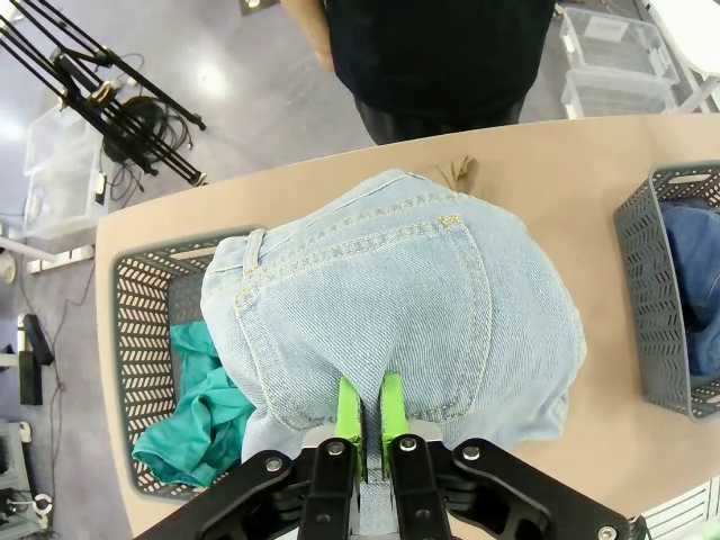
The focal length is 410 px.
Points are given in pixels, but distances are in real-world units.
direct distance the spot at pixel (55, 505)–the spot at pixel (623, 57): 3.56 m
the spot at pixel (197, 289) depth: 0.54 m
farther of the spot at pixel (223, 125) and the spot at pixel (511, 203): The spot at pixel (223, 125)
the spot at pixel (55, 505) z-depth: 1.40 m
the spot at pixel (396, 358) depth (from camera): 0.14 m
